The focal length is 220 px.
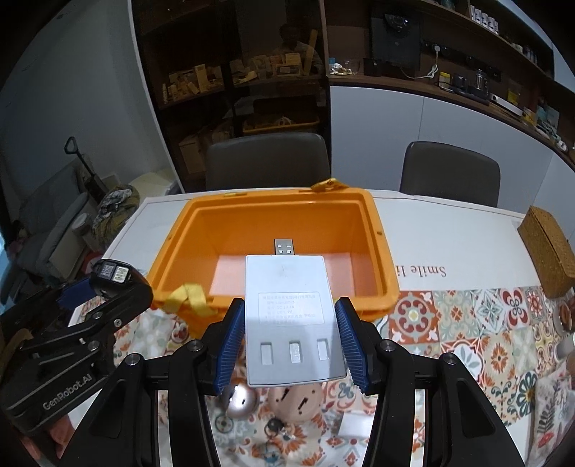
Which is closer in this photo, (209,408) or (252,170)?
(209,408)

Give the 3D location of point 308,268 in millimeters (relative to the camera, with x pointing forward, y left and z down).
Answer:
(120, -10, 11)

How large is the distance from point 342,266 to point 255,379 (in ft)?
1.036

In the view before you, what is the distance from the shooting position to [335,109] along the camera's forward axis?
28.59 inches

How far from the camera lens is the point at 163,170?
1.401 metres

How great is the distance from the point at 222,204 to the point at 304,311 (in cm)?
28.0

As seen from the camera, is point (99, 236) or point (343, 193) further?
point (99, 236)

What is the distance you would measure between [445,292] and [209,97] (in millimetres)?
1631

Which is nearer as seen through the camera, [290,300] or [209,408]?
[290,300]

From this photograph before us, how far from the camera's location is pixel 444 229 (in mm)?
437

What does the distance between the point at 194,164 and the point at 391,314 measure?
123.9 cm

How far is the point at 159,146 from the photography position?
1298mm

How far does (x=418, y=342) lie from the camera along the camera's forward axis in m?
0.287

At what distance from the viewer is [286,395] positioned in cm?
23.5

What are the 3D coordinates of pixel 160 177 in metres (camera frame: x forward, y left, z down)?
(1.327, 0.927, -0.495)

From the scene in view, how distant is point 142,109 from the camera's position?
3.495 ft

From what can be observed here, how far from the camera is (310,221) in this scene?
35.1 centimetres

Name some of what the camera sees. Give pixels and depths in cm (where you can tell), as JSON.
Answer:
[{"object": "woven box", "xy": [550, 252]}, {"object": "white card", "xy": [354, 426], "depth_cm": 20.5}, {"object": "flat white USB adapter", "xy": [288, 309], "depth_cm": 10.7}]
